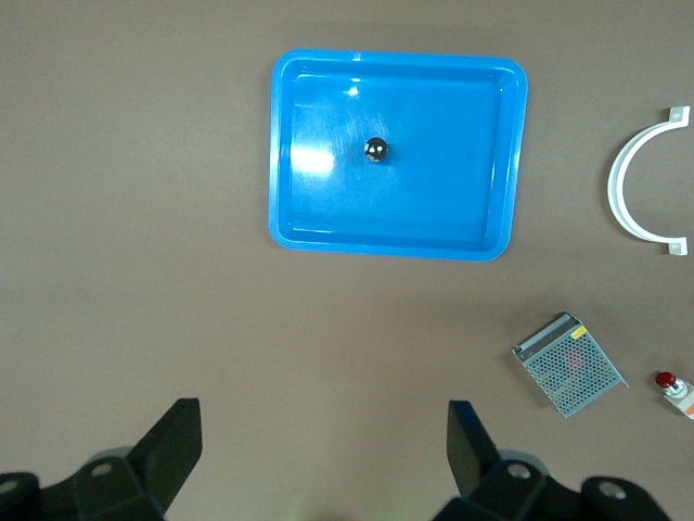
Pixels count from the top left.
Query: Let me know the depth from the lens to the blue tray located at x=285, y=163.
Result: 23.0 in from the camera.
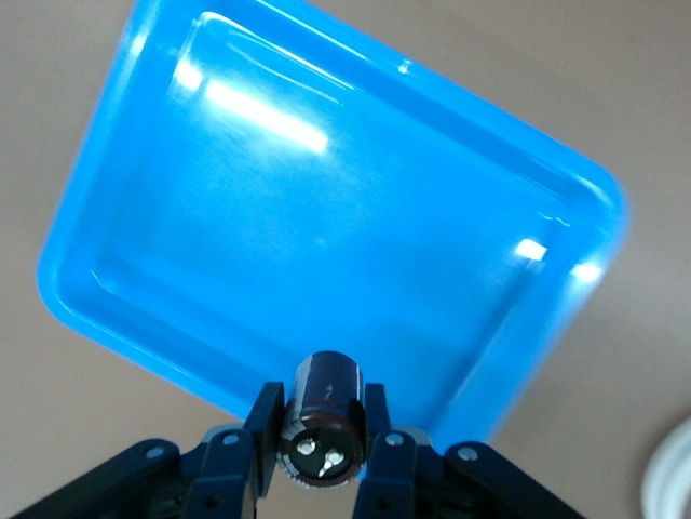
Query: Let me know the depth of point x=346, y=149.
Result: 11.3 in from the camera.
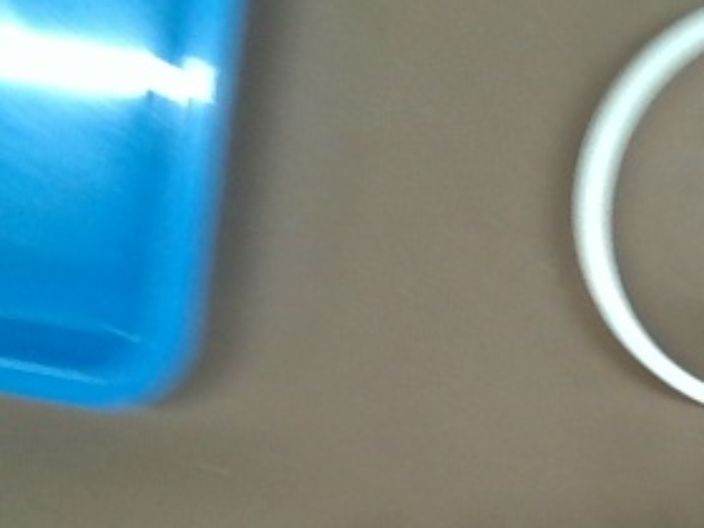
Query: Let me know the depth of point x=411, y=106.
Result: 15.3 in from the camera.
